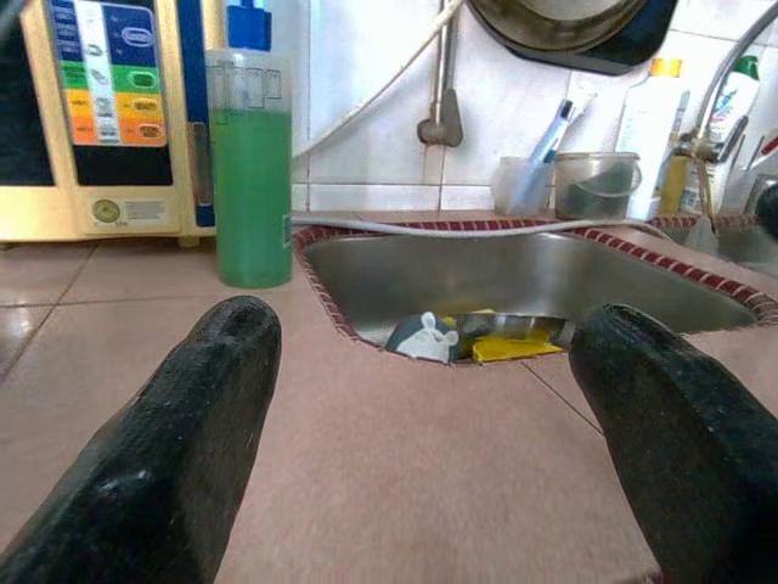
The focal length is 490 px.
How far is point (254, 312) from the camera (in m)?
0.094
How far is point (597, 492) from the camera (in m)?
0.211
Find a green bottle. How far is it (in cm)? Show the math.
Pixel: (249, 82)
Opposite edges: (212, 147), (291, 147)
Span in the image = 291 - 212 = 79 px
True span ~ 5.5 cm
Distance from the camera = focal length * true span / span in the image = 490 * 5.5 / 79 = 34.1 cm
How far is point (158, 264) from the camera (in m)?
0.411
